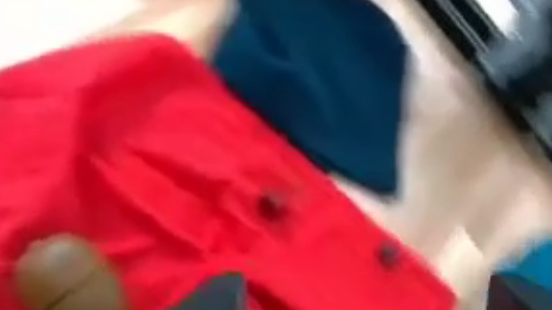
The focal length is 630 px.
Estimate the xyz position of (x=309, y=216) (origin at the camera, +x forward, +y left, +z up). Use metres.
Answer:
(0.501, -0.028, -0.050)

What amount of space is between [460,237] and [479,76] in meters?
0.240

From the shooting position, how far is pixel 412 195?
0.577 meters

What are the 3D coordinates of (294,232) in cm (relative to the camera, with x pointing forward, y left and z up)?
(48.4, -1.5, -6.0)

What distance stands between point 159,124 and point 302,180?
0.406 ft

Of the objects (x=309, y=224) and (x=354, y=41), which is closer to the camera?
(x=309, y=224)

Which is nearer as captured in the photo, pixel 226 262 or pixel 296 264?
pixel 226 262

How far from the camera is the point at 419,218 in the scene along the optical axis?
0.569m

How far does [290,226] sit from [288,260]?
0.032m

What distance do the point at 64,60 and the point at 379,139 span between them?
28.5 centimetres

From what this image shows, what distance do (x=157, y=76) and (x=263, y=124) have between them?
9.5 centimetres

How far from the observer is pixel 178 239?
0.412m

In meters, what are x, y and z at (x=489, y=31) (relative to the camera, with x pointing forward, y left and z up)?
(0.760, -0.262, 0.151)

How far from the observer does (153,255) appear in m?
0.409

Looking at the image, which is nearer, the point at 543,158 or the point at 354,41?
the point at 354,41

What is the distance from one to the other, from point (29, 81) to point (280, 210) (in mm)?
195

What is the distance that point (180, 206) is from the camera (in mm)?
446

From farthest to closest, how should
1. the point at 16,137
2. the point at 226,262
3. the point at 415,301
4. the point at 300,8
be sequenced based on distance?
1. the point at 300,8
2. the point at 415,301
3. the point at 226,262
4. the point at 16,137

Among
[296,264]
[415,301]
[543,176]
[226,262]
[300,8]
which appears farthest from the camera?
[543,176]

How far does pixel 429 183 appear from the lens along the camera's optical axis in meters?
0.598

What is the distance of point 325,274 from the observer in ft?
1.576

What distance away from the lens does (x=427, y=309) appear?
0.517 metres

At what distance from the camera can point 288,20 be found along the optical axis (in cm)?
56.9
